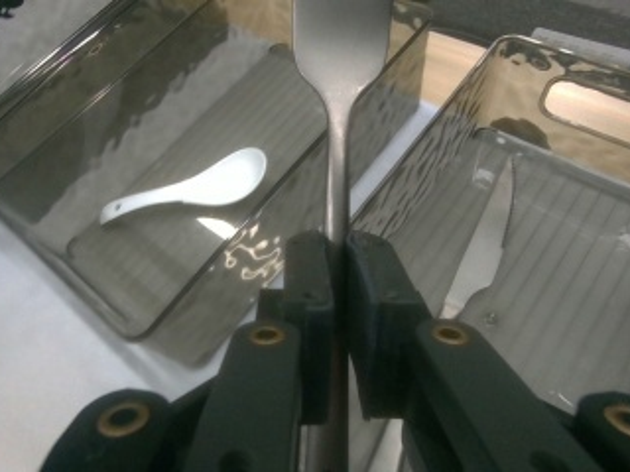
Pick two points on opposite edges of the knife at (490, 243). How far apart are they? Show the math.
Actual size ~ 2.0 cm
Edges: (473, 236), (503, 249)
Apparent size = sqrt((503 - 473)**2 + (249 - 236)**2) = 33 px
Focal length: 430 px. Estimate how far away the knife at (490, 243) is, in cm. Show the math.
Distance = focal length * actual size / apparent size = 430 * 2.0 / 33 = 26.1 cm
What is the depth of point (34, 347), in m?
0.29
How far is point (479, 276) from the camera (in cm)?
25.7
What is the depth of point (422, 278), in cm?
26.3
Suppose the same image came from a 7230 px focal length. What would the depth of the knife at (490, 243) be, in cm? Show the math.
Distance = focal length * actual size / apparent size = 7230 * 2.0 / 33 = 438.2 cm
